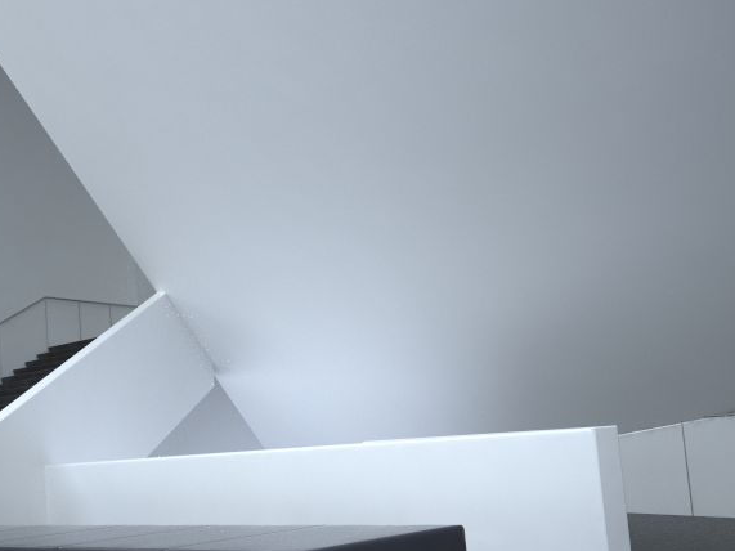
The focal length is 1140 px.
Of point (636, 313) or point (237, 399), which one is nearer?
point (636, 313)

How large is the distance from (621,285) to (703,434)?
2.35 metres

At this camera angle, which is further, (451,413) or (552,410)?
(451,413)

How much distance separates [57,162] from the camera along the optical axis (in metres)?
25.3

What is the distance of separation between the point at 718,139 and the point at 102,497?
26.6 ft

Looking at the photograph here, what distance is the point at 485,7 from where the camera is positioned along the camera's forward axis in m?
9.67

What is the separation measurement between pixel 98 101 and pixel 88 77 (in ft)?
1.36

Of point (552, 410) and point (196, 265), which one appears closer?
point (552, 410)

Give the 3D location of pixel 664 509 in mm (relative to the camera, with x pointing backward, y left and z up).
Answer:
(-13565, -3422, -2711)

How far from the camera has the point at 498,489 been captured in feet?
32.0

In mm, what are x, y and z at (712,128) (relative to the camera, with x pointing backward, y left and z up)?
(-9489, -2737, 1172)

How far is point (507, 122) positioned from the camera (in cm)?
1069

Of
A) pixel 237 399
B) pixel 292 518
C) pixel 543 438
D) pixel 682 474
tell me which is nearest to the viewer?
pixel 543 438

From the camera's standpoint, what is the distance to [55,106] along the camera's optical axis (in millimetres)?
15116

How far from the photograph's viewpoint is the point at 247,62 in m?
12.0

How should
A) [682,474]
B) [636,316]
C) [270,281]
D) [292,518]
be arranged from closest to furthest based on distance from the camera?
[292,518], [636,316], [682,474], [270,281]

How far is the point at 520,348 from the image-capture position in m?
13.8

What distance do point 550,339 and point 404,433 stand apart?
4.99 m

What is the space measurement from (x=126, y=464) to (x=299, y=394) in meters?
5.86

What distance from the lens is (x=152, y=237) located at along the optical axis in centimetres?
1688

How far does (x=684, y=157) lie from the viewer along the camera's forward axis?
390 inches

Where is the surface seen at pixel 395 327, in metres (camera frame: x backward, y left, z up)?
(-15.10, -0.36, -0.69)

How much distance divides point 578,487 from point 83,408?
330 inches
